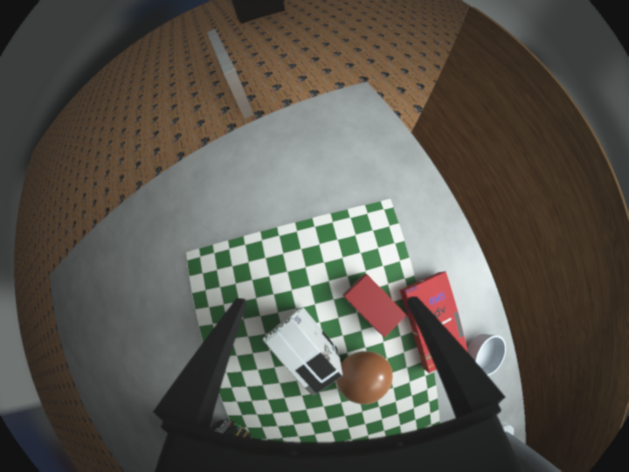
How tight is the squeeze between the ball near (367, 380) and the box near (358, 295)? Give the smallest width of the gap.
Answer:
0.8 in.
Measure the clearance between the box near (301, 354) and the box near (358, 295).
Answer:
1.8 in.
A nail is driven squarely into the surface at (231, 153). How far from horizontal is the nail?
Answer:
90°.
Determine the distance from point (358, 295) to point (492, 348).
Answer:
9.5 in.
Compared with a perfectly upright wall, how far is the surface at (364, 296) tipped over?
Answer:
90°.
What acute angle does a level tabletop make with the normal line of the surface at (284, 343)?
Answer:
90°.
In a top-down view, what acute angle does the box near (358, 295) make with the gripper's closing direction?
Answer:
47°.
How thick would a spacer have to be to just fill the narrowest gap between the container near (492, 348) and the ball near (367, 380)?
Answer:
5.0 in.
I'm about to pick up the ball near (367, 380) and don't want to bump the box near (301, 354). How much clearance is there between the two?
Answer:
0.4 in.
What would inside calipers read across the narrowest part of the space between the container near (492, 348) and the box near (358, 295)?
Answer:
5.1 in.
